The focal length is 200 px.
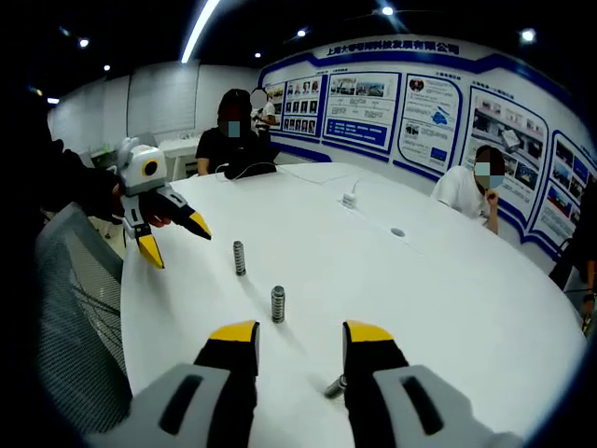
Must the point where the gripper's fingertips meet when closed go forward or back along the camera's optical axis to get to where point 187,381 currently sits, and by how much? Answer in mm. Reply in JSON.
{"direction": "back", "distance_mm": 80}

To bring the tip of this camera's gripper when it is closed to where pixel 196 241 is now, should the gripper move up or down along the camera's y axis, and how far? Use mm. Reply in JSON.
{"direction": "up", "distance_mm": 41}

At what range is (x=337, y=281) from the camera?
302mm

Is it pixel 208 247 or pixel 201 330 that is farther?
pixel 208 247

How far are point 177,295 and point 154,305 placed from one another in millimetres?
42

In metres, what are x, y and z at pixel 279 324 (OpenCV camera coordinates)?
(-0.028, 0.116, 0.225)

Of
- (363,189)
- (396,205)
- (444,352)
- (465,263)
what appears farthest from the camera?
(363,189)

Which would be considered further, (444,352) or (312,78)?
(312,78)

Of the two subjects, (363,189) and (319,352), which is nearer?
(319,352)

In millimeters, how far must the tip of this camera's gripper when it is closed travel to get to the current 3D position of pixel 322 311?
134

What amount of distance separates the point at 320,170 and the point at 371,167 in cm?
167.3

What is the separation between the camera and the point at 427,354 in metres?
0.18

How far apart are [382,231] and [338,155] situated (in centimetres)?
251.2

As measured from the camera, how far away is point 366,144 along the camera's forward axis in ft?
7.41

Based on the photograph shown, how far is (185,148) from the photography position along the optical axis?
164.5cm

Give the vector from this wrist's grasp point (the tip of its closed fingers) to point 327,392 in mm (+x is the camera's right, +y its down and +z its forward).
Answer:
(22, 100, 22)

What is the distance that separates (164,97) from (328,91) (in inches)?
133.35

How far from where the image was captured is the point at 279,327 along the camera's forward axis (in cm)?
22.0

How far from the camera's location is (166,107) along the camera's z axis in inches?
110.76

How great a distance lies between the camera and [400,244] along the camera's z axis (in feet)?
1.37

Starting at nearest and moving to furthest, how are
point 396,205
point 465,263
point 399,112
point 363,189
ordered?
point 465,263
point 396,205
point 363,189
point 399,112

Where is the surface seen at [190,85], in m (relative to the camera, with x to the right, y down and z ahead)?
(-2.417, -3.162, 2.883)

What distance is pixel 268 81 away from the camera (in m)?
3.46

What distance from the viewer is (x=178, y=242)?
340mm

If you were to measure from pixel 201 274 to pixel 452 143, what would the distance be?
2214mm

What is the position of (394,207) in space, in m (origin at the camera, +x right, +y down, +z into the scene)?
(0.314, -0.079, 0.617)

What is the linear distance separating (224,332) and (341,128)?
2.88 m
